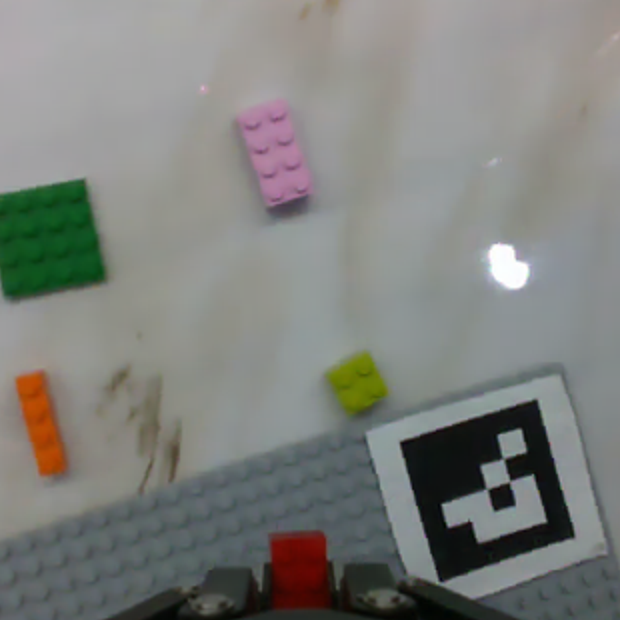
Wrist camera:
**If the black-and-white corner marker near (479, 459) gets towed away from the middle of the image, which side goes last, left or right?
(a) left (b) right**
(a) left

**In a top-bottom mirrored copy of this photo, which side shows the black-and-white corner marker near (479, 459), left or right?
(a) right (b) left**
(a) right

